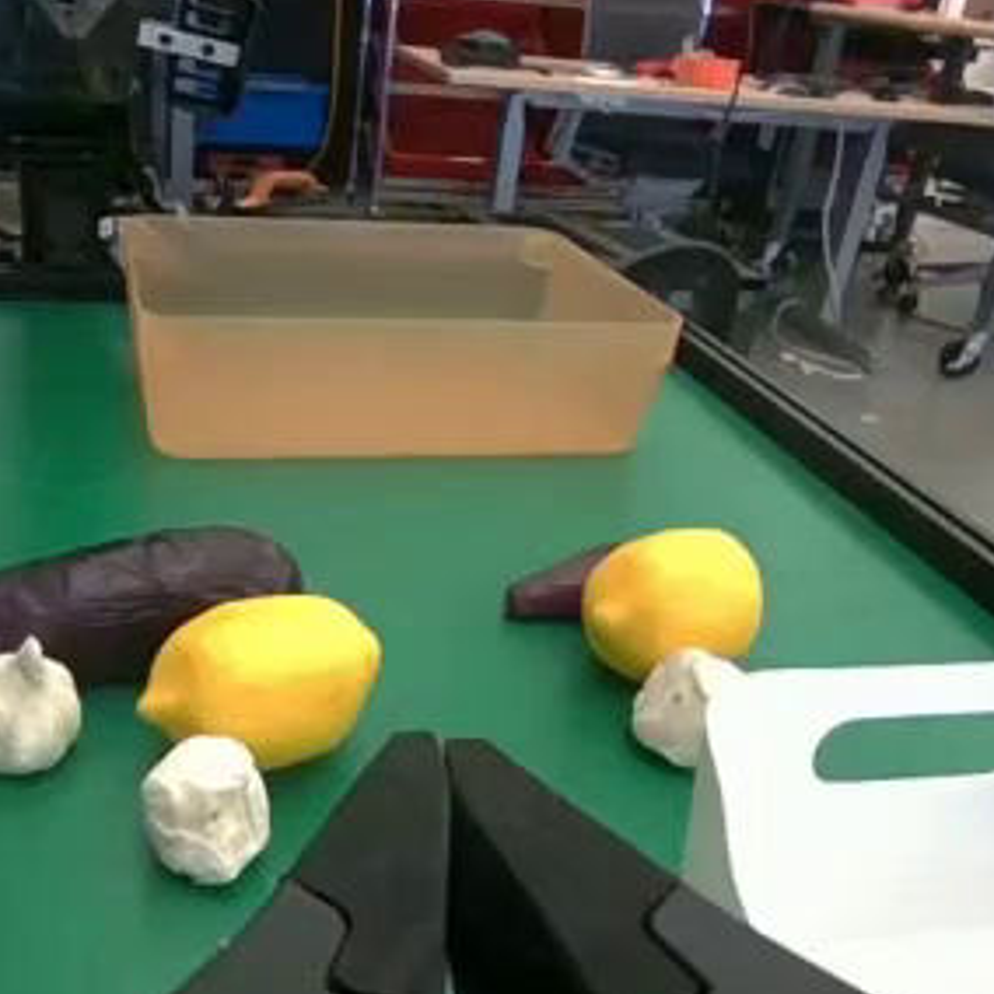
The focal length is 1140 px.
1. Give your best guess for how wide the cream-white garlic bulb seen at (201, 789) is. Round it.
3 centimeters
